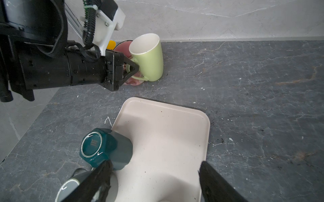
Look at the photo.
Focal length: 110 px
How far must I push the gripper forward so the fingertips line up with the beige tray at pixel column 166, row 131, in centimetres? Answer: about 18.5 centimetres
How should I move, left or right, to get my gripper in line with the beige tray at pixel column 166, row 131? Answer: right
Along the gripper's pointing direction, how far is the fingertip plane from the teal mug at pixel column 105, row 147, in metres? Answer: about 0.102 metres
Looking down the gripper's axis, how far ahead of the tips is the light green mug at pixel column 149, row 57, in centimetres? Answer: about 23.2 centimetres
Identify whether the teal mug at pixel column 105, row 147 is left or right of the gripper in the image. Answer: left
